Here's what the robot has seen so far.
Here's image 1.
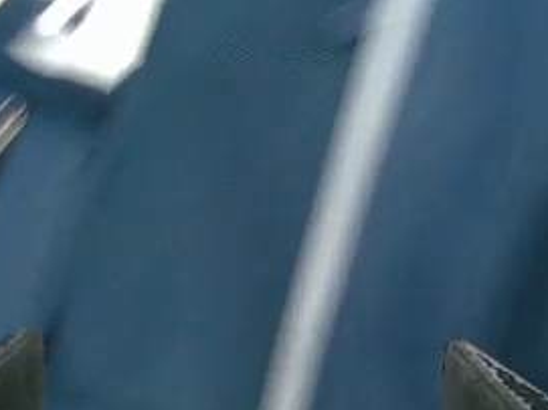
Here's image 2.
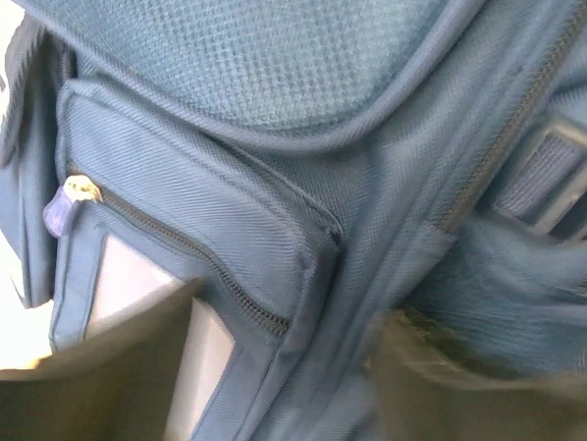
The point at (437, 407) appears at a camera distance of 2 inches.
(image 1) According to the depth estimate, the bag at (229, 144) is 11 inches from the camera.
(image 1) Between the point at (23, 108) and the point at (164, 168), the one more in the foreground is the point at (164, 168).
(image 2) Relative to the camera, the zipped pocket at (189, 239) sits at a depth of 5 inches.
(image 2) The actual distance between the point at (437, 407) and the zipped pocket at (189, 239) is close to 4 inches.
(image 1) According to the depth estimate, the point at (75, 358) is 12 inches from the camera.
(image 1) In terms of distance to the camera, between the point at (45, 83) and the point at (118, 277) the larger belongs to the point at (45, 83).
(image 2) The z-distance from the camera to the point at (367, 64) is 4 inches.
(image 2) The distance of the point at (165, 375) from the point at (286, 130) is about 3 inches.
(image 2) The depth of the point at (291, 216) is 4 inches.
